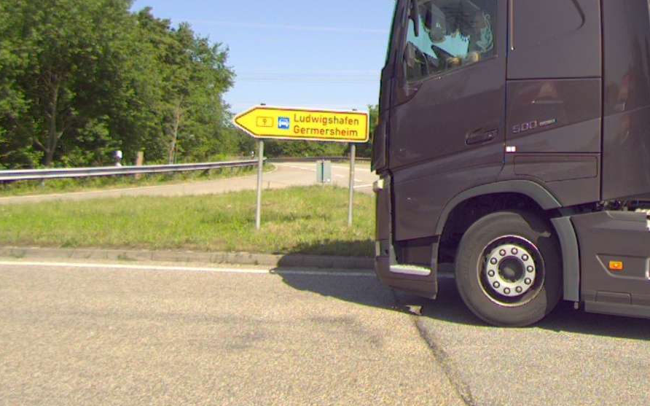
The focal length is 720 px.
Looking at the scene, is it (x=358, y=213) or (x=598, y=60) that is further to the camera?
(x=358, y=213)

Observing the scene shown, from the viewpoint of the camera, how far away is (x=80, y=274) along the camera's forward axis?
8.51 meters

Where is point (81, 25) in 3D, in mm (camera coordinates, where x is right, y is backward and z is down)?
(-9550, -30752, -6914)

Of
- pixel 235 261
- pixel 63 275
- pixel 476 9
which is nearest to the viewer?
pixel 476 9

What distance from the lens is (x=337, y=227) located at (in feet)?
39.4

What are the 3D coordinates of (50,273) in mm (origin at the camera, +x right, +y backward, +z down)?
(-2887, -8516, 713)

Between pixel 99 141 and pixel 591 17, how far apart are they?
33845mm

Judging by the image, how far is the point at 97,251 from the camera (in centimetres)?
1006

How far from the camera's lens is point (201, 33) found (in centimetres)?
8105

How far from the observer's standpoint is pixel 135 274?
858cm

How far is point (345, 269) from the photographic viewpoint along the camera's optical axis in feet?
28.7

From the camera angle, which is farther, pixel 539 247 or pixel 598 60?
pixel 539 247

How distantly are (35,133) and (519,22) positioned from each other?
36.5 m

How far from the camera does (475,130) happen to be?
623cm

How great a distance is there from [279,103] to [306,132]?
2.13 ft

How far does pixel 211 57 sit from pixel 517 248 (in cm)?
7954

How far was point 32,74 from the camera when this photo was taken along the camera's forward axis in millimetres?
35881

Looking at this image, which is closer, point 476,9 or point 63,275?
point 476,9

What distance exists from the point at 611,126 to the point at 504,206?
1.49m

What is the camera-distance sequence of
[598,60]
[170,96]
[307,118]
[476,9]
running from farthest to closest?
1. [170,96]
2. [307,118]
3. [476,9]
4. [598,60]

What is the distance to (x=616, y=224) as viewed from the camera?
5.59m

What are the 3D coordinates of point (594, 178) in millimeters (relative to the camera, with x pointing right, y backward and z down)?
(2240, -5688, -184)

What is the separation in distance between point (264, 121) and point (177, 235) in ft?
9.19
